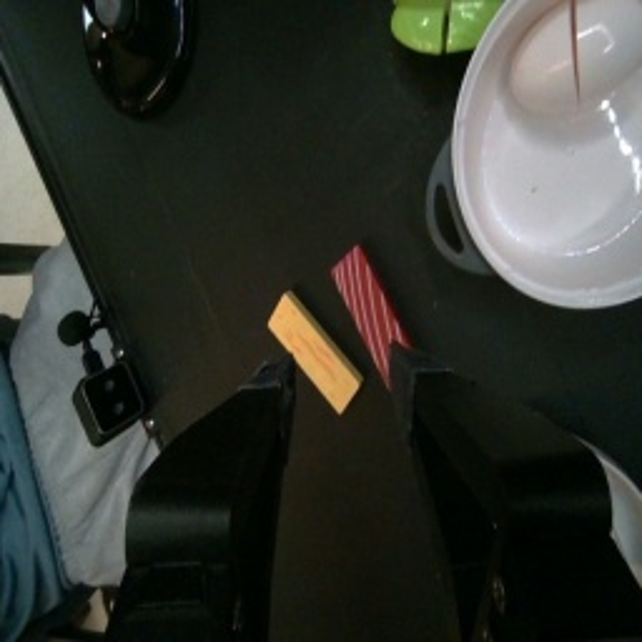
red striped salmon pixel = (369, 309)
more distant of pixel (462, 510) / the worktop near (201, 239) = worktop near (201, 239)
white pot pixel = (590, 154)
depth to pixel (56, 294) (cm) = 56.4
